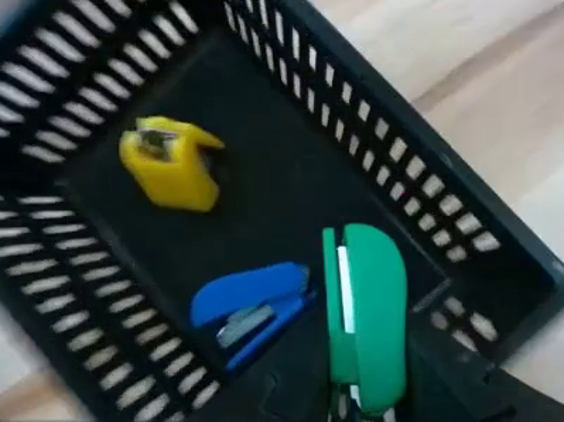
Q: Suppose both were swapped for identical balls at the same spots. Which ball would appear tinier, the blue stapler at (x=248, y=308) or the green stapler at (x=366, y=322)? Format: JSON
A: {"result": "the blue stapler"}
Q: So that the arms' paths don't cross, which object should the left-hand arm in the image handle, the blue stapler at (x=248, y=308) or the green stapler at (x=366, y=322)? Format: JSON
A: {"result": "the blue stapler"}
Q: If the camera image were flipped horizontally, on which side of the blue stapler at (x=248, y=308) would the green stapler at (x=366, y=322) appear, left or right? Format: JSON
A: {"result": "left"}
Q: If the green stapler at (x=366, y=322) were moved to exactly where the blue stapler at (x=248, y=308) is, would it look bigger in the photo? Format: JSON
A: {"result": "no"}
